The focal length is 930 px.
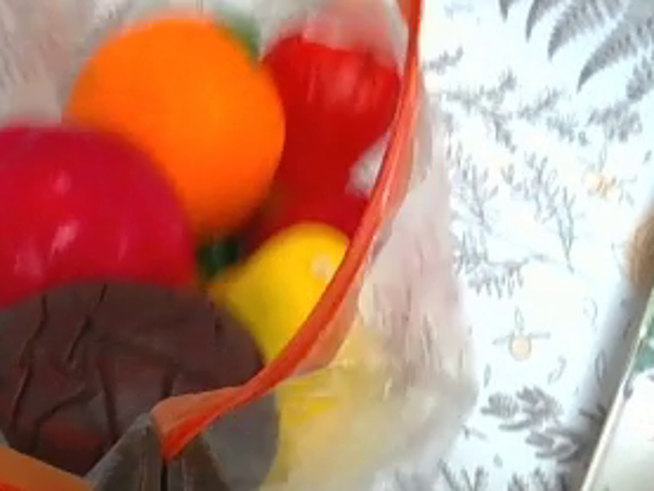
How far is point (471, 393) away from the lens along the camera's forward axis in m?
0.40

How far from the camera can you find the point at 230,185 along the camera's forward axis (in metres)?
0.31

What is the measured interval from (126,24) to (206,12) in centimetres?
3.5

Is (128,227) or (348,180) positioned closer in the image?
(128,227)

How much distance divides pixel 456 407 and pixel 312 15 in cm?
17.6

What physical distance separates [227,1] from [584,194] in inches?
6.76

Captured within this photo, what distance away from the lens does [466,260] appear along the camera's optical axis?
1.329 feet

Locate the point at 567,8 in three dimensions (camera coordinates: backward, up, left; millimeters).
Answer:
(-426, 100, -100)

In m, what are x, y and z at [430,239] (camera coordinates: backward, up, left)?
(-0.405, 0.002, -0.042)

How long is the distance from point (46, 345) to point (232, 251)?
13.0cm

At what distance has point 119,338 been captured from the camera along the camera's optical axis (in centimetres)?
20.9

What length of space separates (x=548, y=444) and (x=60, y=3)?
0.28m

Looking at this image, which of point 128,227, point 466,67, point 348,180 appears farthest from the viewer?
point 466,67

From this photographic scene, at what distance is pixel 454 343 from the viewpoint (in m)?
0.40

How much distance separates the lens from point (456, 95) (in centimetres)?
41.4

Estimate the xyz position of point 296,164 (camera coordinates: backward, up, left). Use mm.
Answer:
(-335, 28, 12)

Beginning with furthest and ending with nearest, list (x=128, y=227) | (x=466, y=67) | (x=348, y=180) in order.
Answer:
(x=466, y=67) > (x=348, y=180) > (x=128, y=227)

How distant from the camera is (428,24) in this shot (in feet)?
1.37

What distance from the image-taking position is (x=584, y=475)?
0.40 metres

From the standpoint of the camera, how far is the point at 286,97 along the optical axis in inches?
13.26

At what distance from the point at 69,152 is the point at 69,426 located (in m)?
0.08

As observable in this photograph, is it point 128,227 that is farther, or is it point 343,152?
point 343,152
